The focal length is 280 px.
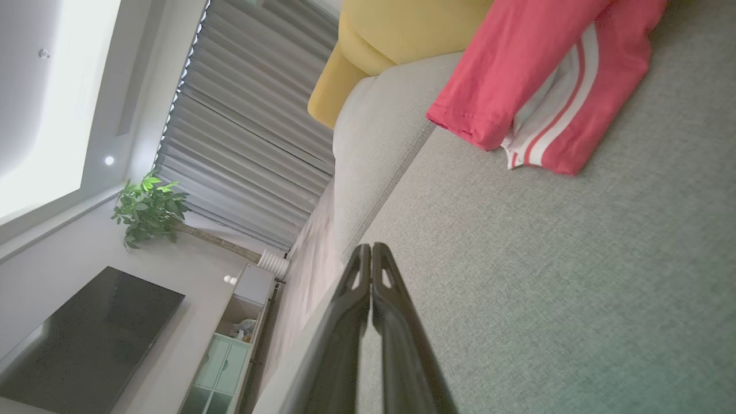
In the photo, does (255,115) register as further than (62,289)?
Yes

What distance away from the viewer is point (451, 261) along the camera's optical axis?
0.716 ft

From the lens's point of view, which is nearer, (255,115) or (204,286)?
(204,286)

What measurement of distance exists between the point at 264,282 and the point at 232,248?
2.369 feet

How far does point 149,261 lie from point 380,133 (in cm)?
311.1

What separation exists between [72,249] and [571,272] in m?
3.609

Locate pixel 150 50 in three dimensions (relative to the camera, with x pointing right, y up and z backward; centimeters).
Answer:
(-223.3, 184.4, -279.8)

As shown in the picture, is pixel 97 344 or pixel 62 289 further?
pixel 62 289

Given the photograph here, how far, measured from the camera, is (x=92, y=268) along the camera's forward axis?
2420mm

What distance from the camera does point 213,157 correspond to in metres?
3.498

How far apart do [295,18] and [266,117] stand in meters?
1.079

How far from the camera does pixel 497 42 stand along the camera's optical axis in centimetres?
21.5

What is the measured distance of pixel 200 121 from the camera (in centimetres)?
329.7

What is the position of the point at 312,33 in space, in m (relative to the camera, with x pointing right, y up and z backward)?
(-0.605, 2.112, -3.007)

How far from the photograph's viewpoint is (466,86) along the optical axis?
244 millimetres

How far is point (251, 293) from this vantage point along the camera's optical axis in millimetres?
2762

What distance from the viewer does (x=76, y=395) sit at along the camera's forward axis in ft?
5.421
